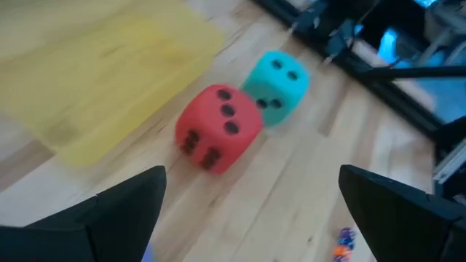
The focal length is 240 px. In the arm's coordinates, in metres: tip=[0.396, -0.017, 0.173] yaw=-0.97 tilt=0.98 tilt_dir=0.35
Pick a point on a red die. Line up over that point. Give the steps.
Red die: at (218, 127)
Going straight down, the gripper lands at: (184, 239)
Offset right in the image: about 0.009 m
Offset up in the image: about 0.094 m
Image right, in the arm's axes = (cos(yaw), sin(yaw)) = (cos(-0.97), sin(-0.97)) = (0.565, -0.825)
Image up, in the arm's axes = (-sin(yaw), cos(yaw)) = (0.825, 0.565)
Move = offset right * image right + offset up * image up = 0.009 * (0.565, -0.825) + 0.094 * (0.825, 0.565) = (0.083, 0.046) m
New position = tip + move = (0.396, -0.017) + (0.083, 0.046) = (0.479, 0.029) m
Length of the move = sqrt(0.083^2 + 0.046^2) = 0.095 m
Lined up to begin with (within 0.02 m)? 0.095 >= 0.02, so no
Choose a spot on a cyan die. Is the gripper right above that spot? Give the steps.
Cyan die: at (275, 86)
Going straight down, the gripper lands at: (184, 239)
Offset right in the image: about 0.086 m
Offset up in the image: about 0.180 m
Image right, in the arm's axes = (cos(yaw), sin(yaw)) = (cos(-0.97), sin(-0.97)) = (0.565, -0.825)
Image up, in the arm's axes = (-sin(yaw), cos(yaw)) = (0.825, 0.565)
Move = offset right * image right + offset up * image up = 0.086 * (0.565, -0.825) + 0.180 * (0.825, 0.565) = (0.197, 0.031) m
New position = tip + move = (0.396, -0.017) + (0.197, 0.031) = (0.593, 0.014) m
Length of the move = sqrt(0.197^2 + 0.031^2) = 0.199 m
Lined up (within 0.02 m)? 0.199 >= 0.02, so no
